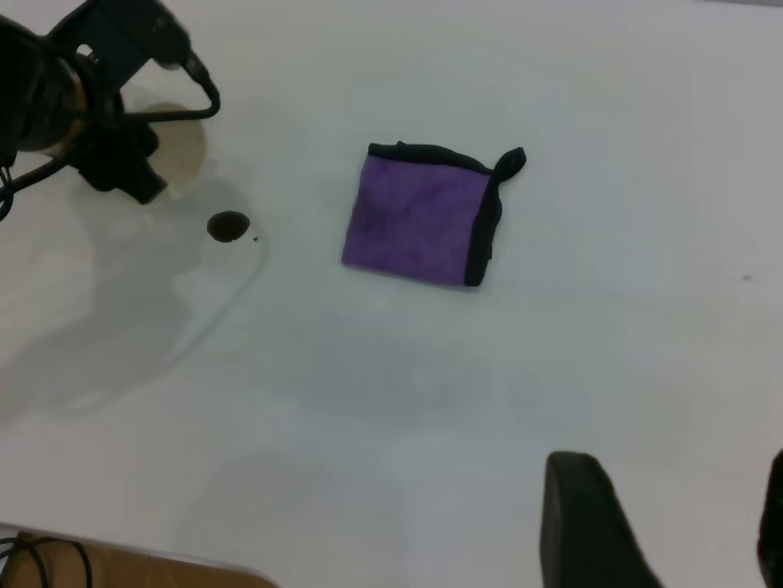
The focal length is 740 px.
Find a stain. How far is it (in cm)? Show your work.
Location: (226, 226)
Edges: (207, 226), (248, 226)
Apparent size = 248 - 207 = 41 px
Actual size: about 3.4 cm
Depth = focal length * actual size / apparent size = 740 * 3.4 / 41 = 61.4 cm
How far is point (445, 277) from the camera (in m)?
0.56
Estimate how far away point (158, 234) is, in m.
0.60
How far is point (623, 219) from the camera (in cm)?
58.2
